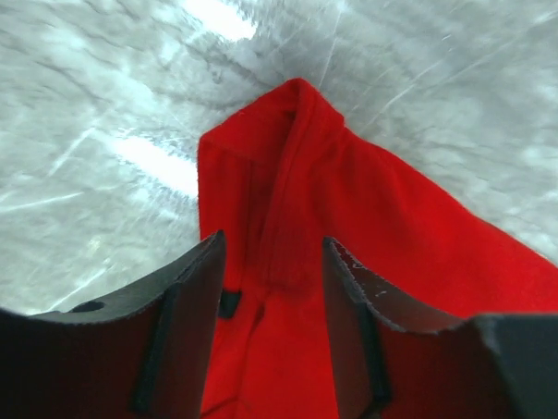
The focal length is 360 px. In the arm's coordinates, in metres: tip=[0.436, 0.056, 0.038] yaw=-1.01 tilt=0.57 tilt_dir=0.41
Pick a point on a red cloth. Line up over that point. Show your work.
Red cloth: pixel (289, 178)
Spot straight below the gripper: (270, 225)
Gap right in the image ≈ 0.008 m
Gap up in the image ≈ 0.022 m
Image right, in the arm's axes = (cos(yaw), sin(yaw)) = (cos(-1.01), sin(-1.01)) = (0.532, -0.847)
Image up, in the arm's axes = (-sin(yaw), cos(yaw)) = (0.847, 0.532)
Move = gap right × image right + gap up × image up = 0.008 × (0.532, -0.847) + 0.022 × (0.847, 0.532) = (0.023, 0.005) m
Target = tip + move = (0.436, 0.056) + (0.023, 0.005) = (0.459, 0.061) m
Length of the move = √(0.023² + 0.005²) = 0.024 m
Lined up before moving (within 0.02 m)? 0.024 ≥ 0.02, so no
